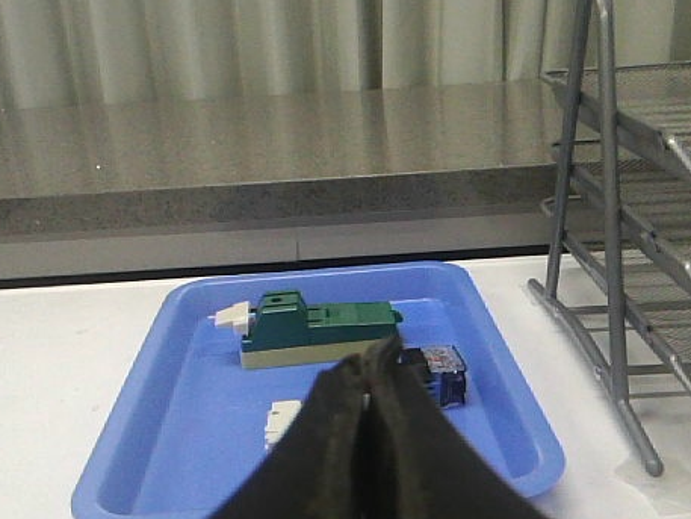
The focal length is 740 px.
Relative to the camera, the spot at pixel [542, 174] sits at a depth of 72.2cm.
Compared with the spot at pixel [363, 428], the spot at pixel [223, 218] is farther from the lens by 63.8cm.
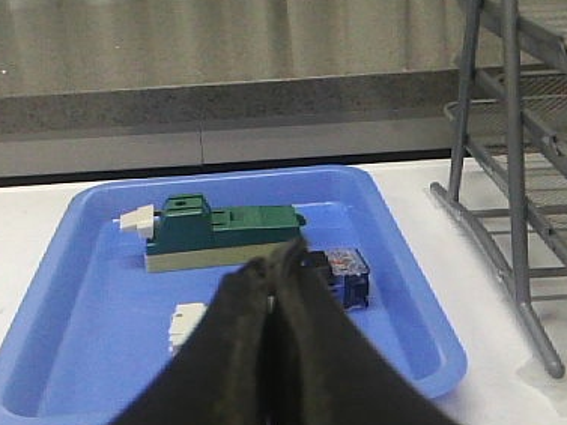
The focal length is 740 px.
Relative to the camera, the spot at pixel [26, 168] sits at a depth of 75.3cm.
Compared with the spot at pixel [202, 370], the spot at pixel [555, 328] is farther from the lens by 39.5cm.
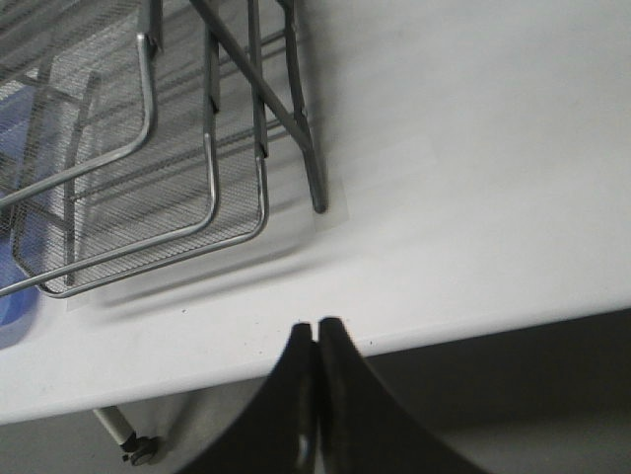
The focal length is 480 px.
Relative to the camera, the spot at pixel [472, 16] sits at a depth of 40.1cm.
